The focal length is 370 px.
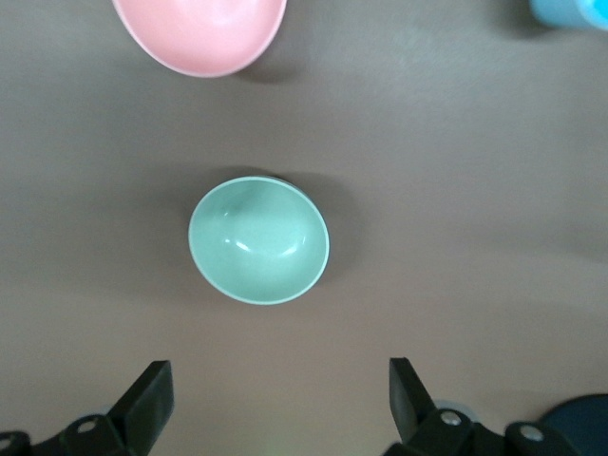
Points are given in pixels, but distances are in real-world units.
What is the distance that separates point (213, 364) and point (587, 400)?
48.7cm

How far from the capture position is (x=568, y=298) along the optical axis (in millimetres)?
415

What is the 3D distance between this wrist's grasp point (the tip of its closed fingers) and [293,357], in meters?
0.334

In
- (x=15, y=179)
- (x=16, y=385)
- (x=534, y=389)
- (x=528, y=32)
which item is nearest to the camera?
(x=528, y=32)

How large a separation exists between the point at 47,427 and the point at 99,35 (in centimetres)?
57.3

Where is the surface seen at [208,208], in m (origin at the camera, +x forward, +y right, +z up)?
(0.367, -0.098, 0.021)

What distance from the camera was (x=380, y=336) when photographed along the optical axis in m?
0.455

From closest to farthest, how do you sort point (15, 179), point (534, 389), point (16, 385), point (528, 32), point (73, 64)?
point (528, 32) → point (73, 64) → point (15, 179) → point (534, 389) → point (16, 385)

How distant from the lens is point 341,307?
443mm

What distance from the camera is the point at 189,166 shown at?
0.386 meters

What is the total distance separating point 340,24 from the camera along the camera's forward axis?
1.052 feet

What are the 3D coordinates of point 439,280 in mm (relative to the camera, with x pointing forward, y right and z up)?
(417, 151, -58)

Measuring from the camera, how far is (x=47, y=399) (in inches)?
21.24

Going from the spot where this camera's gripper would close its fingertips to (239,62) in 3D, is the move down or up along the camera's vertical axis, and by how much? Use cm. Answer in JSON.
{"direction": "up", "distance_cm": 19.5}

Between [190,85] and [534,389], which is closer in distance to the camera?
[190,85]

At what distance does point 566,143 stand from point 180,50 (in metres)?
0.365

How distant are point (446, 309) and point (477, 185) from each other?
0.152 m

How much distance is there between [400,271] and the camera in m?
0.417

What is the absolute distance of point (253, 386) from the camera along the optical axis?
50.5 centimetres

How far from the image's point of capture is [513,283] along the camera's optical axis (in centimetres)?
41.2

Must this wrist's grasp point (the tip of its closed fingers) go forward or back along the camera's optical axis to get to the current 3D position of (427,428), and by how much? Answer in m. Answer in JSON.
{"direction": "back", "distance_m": 0.064}

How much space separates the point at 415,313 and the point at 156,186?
1.082ft

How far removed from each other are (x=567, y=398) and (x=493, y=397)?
0.093m

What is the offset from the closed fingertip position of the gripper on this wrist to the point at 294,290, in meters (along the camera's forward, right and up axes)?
(0.219, -0.002, -0.003)

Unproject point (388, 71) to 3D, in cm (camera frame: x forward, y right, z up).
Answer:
(33.4, 7.4, 14.4)

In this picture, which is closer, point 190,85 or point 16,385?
point 190,85
